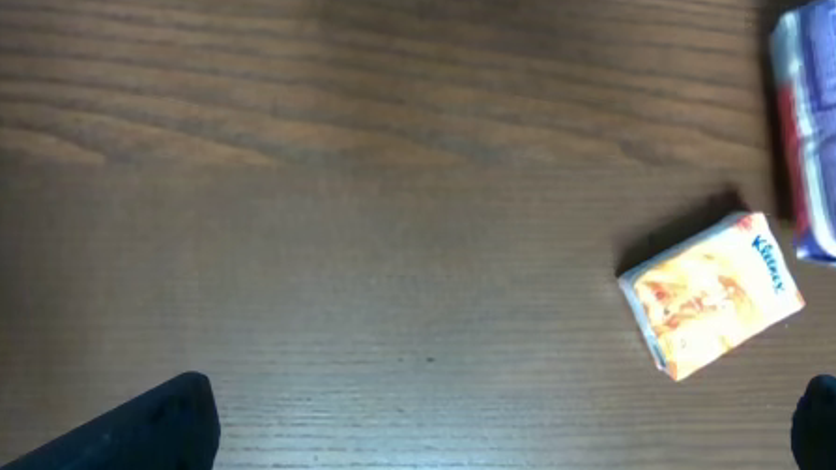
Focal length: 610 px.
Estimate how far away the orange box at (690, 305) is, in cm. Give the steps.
Actual size ≈ 7.6 cm
Edges: (640, 333), (782, 256)
Apparent size = √((782 − 640)² + (333 − 256)²) = 162 px
Depth = focal length × actual size / apparent size = 610 × 7.6 / 162 = 28.6 cm
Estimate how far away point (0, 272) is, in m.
0.263
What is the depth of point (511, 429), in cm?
29.1
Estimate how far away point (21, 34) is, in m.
0.273
